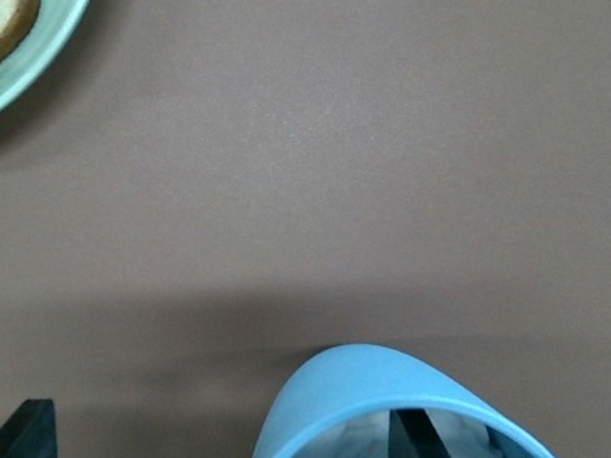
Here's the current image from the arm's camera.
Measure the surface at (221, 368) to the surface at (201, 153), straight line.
Roughly 84 mm.
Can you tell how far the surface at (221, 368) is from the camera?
Roughly 228 mm.
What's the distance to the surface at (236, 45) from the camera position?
Roughly 225 mm.
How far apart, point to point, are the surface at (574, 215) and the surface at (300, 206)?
Roughly 106 mm.
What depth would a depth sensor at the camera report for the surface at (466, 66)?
Roughly 230 mm.
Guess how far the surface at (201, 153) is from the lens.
Roughly 226 mm.
